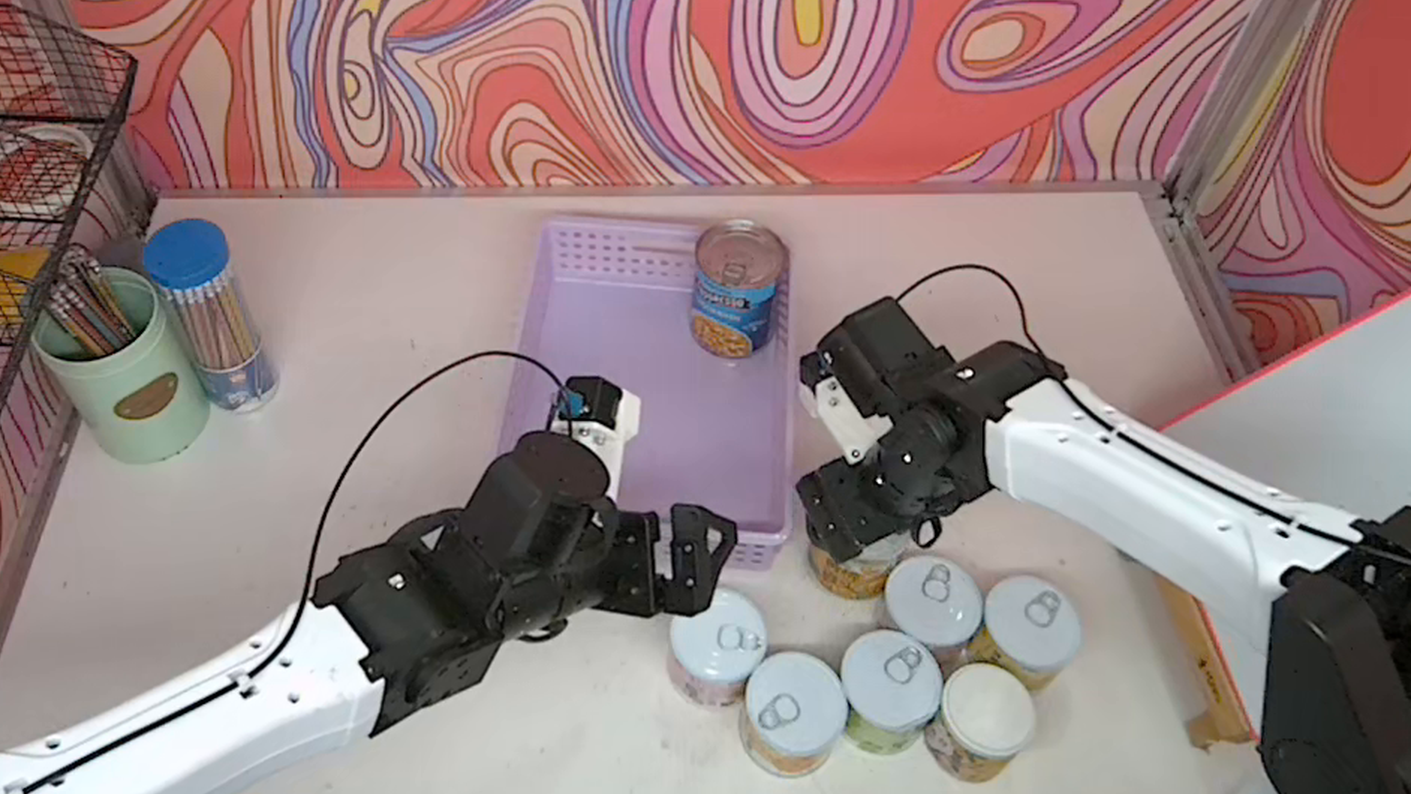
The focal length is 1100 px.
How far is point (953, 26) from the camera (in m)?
1.119
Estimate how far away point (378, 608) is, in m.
0.568
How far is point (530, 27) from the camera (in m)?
1.102
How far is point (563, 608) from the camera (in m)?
0.647
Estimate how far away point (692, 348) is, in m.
1.095
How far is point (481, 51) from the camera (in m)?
1.121
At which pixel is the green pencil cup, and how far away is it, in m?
(102, 336), 0.934 m
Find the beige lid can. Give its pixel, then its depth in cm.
(986, 713), 80.3 cm
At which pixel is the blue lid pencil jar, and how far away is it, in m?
(189, 261), 0.911 m
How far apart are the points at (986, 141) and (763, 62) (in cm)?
27.9
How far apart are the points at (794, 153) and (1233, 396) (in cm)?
51.3
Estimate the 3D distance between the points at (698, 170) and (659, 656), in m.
0.564
